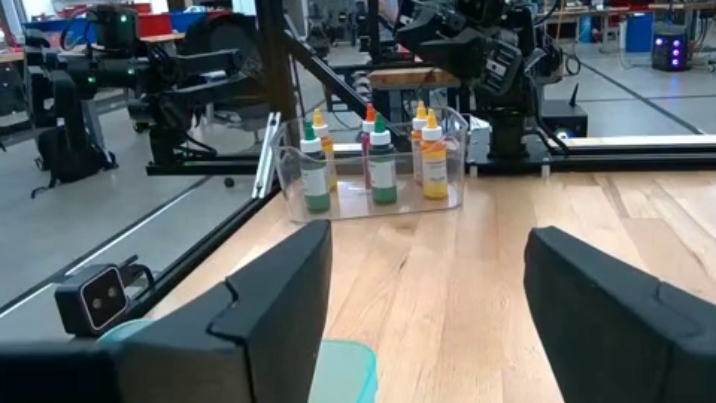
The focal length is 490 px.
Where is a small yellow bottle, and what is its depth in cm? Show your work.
Location: (433, 138)
Edges: (434, 111), (434, 197)
Size in the image = 197 − 111 = 86 px
Real size ≈ 11.6 cm
Distance = focal length × real size ÷ size in the image = 490 × 11.6 ÷ 86 = 66.1 cm
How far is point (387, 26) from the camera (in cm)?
229.4
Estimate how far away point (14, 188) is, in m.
3.597
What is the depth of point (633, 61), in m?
5.592
